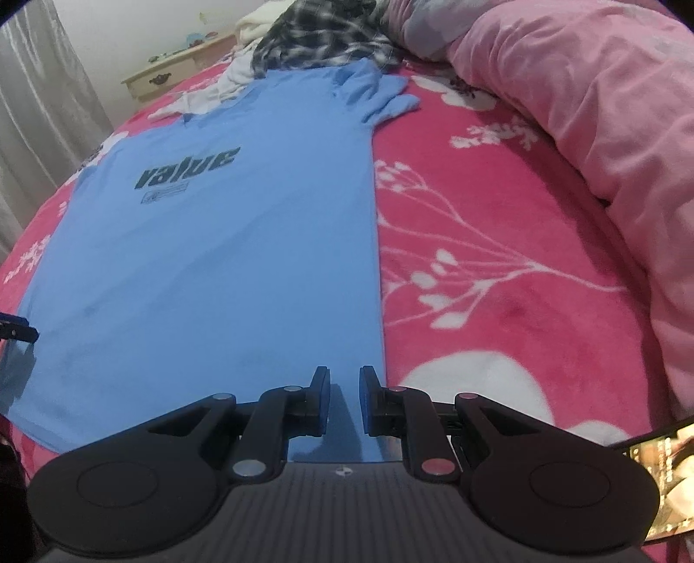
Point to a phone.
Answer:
(651, 467)

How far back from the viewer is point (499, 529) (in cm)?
3.9

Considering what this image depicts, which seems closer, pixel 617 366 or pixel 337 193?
pixel 617 366

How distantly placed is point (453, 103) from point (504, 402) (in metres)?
0.408

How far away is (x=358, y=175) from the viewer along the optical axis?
0.932 ft

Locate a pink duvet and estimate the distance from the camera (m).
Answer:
(585, 108), 0.146 m

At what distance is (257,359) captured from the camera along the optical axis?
0.201m

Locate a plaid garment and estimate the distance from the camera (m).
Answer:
(321,39), 0.465 m

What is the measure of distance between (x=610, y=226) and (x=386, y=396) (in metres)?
0.245

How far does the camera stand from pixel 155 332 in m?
0.225

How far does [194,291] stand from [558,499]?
260mm

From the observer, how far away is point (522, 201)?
243mm

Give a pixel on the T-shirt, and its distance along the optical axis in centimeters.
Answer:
[226,242], 26.6 centimeters

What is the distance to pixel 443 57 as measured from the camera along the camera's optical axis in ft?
1.309

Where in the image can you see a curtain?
[44,108]

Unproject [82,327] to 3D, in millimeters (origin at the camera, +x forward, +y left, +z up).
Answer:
(240, 258, -31)

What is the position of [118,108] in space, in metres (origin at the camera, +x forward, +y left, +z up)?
(1.180, 1.199, 0.994)

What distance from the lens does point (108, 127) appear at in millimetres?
1149

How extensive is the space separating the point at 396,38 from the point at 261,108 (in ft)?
1.037

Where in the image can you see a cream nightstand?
(173,73)

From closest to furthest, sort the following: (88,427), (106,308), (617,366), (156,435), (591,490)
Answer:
(591,490) → (156,435) → (617,366) → (88,427) → (106,308)

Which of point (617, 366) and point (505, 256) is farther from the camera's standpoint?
point (505, 256)

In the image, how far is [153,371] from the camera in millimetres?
206
